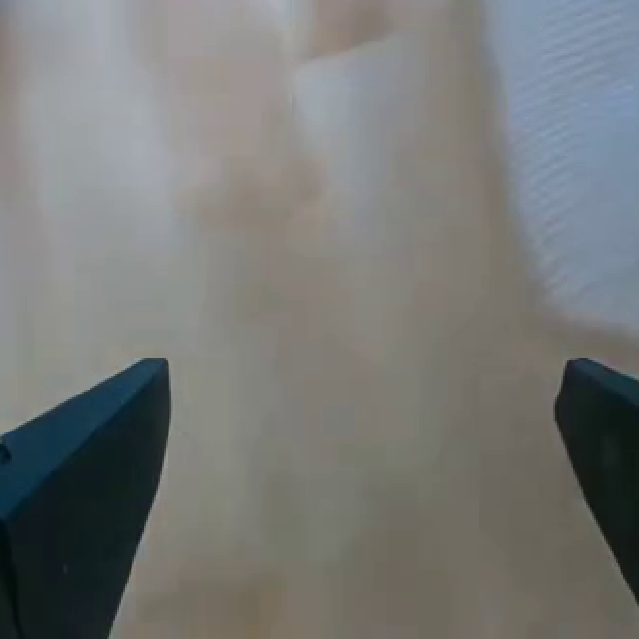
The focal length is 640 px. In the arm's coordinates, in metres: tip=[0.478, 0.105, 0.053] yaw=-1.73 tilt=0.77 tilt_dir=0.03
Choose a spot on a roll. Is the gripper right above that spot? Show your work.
Roll: pixel (636, 172)
Where the gripper would land: (403, 451)
Gap right in the picture ≈ 0.056 m
Gap up in the picture ≈ 0.054 m
Picture right, in the arm's axes = (cos(yaw), sin(yaw)) = (cos(-1.73), sin(-1.73)) = (-0.159, -0.987)
Picture up, in the arm's axes = (-sin(yaw), cos(yaw)) = (0.987, -0.159)
Move = gap right · picture right + gap up · picture up = 0.056 · (-0.159, -0.987) + 0.054 · (0.987, -0.159) = (0.044, -0.064) m
New position = tip + move = (0.478, 0.105) + (0.044, -0.064) = (0.522, 0.041) m
Distance to move = √(0.044² + (-0.064)²) = 0.078 m
Lined up (within 0.02 m)? 0.078 ≥ 0.02, so no
